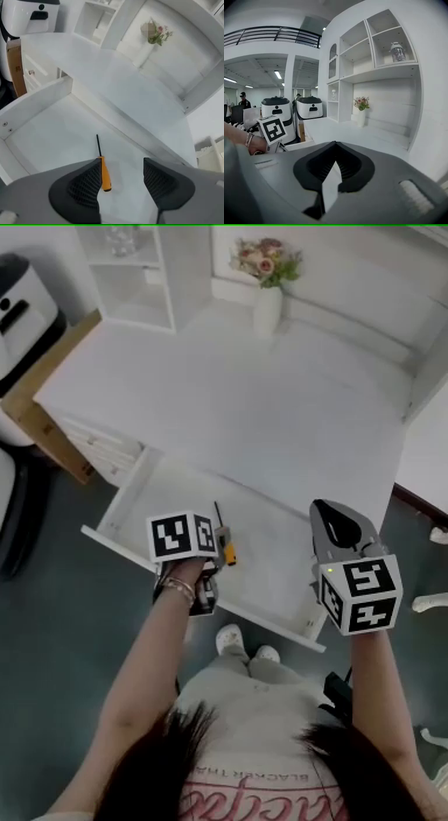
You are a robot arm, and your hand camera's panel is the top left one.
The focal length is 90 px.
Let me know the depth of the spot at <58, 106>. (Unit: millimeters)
310 millimeters, roughly.
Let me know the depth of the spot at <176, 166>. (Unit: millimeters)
55 millimeters, roughly.
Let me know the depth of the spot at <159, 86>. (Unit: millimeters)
518 millimeters, roughly.
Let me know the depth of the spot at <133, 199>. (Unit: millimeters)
211 millimeters, roughly.
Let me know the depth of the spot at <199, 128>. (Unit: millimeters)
442 millimeters, roughly.
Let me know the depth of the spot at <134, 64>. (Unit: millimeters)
540 millimeters, roughly.
